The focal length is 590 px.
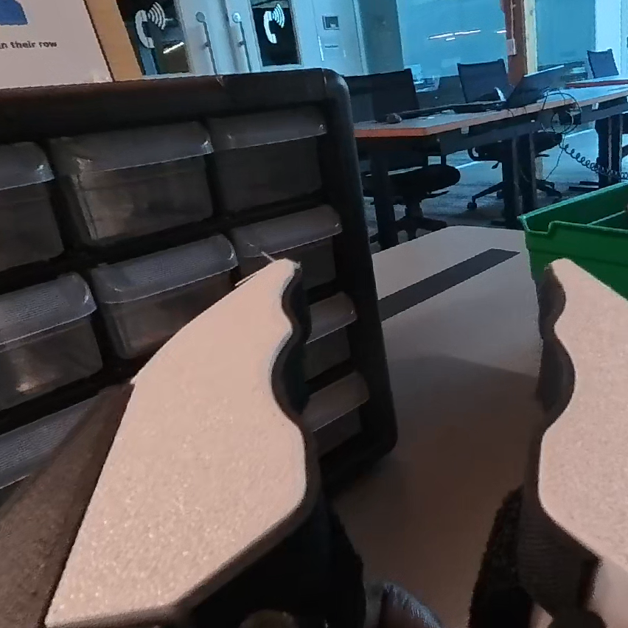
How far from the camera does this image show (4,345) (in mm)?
217

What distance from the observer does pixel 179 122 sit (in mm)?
245

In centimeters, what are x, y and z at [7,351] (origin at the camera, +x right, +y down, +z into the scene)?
(-10.1, 1.3, 23.0)

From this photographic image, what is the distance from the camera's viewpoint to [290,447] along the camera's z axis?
0.082m

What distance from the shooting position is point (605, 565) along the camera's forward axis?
0.197ft

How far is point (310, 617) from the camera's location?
22.6 cm

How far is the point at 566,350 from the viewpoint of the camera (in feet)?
0.299

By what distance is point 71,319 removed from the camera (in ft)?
0.748

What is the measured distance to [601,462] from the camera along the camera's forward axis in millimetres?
71

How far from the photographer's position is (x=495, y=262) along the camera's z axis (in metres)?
0.681
